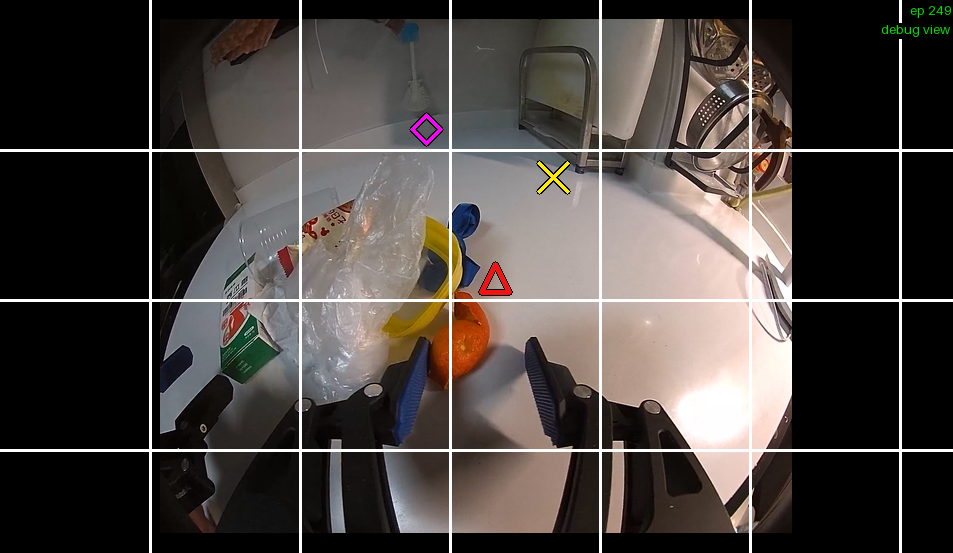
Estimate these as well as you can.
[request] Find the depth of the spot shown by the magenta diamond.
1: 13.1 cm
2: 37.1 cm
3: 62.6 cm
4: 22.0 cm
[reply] 2
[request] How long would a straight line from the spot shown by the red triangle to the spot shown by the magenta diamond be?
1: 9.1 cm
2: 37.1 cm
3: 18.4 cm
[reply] 2
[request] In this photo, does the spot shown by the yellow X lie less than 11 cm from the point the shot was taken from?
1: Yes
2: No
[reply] 2
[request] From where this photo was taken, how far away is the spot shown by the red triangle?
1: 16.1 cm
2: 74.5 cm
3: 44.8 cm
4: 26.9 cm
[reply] 1
